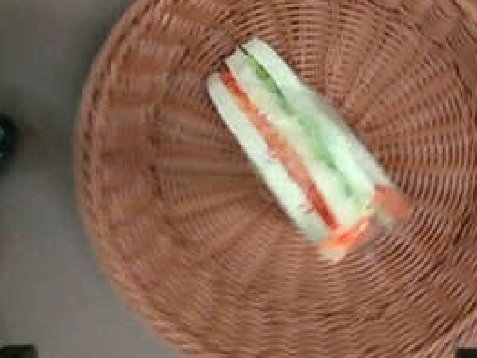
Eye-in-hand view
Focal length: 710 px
Operator: Which would use up less space in a suitcase: the sandwich or the basket @ (445, 40)?
Robot: the sandwich
Operator: The basket @ (445, 40) lands on which side, left or right, if the image is flipped top-to-bottom?
Robot: right
Operator: If a slot were just wide enough for the basket @ (445, 40) to pass through, could the sandwich pass through it too?
Robot: yes
